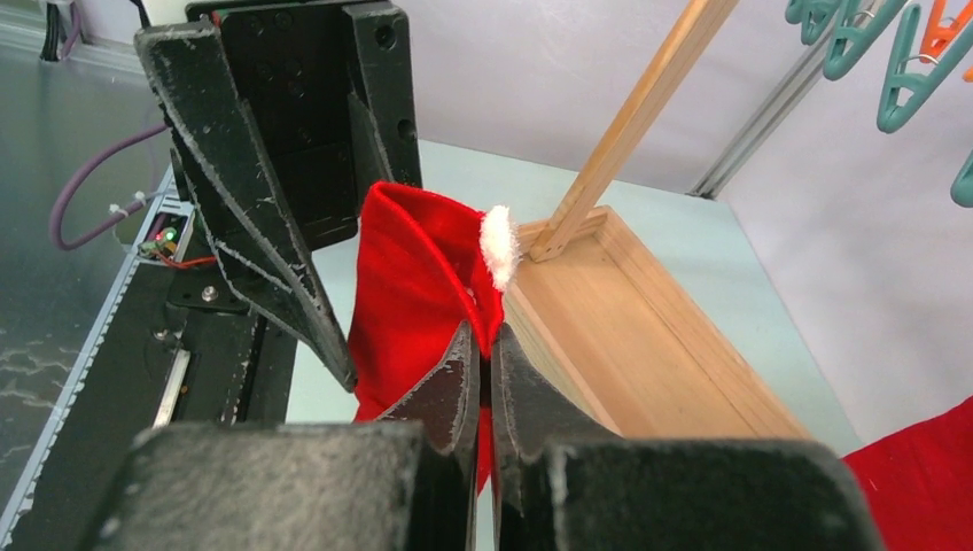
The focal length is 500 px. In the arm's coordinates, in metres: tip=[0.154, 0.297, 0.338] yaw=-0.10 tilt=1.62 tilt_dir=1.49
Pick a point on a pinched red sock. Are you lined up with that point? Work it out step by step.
Pinched red sock: pixel (430, 286)
Going straight down, the gripper lands at: (485, 331)
Offset right in the image ≈ -0.018 m
Offset up in the image ≈ 0.010 m
Image right, in the arm's axes = (cos(yaw), sin(yaw)) = (cos(-0.10), sin(-0.10)) = (0.995, -0.100)
Image up, in the arm's axes = (-sin(yaw), cos(yaw)) = (0.100, 0.995)
Move = offset right * image right + offset up * image up = -0.018 * (0.995, -0.100) + 0.010 * (0.100, 0.995) = (-0.017, 0.012) m
New position = tip + move = (0.154, 0.297) + (-0.017, 0.012) = (0.137, 0.309) m
Distance to move = sqrt((-0.017)^2 + 0.012^2) = 0.021 m
Lined up (within 0.02 m)? 0.021 >= 0.02, so no
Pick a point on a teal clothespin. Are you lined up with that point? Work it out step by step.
Teal clothespin: pixel (812, 23)
Going straight down, the gripper lands at: (485, 331)
Offset right in the image ≈ 0.215 m
Offset up in the image ≈ 0.264 m
Image right, in the arm's axes = (cos(yaw), sin(yaw)) = (cos(-0.10), sin(-0.10)) = (0.995, -0.100)
Image up, in the arm's axes = (-sin(yaw), cos(yaw)) = (0.100, 0.995)
Move = offset right * image right + offset up * image up = 0.215 * (0.995, -0.100) + 0.264 * (0.100, 0.995) = (0.240, 0.241) m
New position = tip + move = (0.154, 0.297) + (0.240, 0.241) = (0.394, 0.538) m
Distance to move = sqrt(0.240^2 + 0.241^2) = 0.340 m
Lined up (within 0.02 m)? 0.340 >= 0.02, so no
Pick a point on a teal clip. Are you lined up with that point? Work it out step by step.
Teal clip: pixel (853, 39)
Going straight down, the gripper lands at: (485, 331)
Offset right in the image ≈ 0.198 m
Offset up in the image ≈ 0.200 m
Image right, in the arm's axes = (cos(yaw), sin(yaw)) = (cos(-0.10), sin(-0.10)) = (0.995, -0.100)
Image up, in the arm's axes = (-sin(yaw), cos(yaw)) = (0.100, 0.995)
Move = offset right * image right + offset up * image up = 0.198 * (0.995, -0.100) + 0.200 * (0.100, 0.995) = (0.217, 0.179) m
New position = tip + move = (0.154, 0.297) + (0.217, 0.179) = (0.371, 0.476) m
Distance to move = sqrt(0.217^2 + 0.179^2) = 0.281 m
Lined up (within 0.02 m)? 0.281 >= 0.02, so no
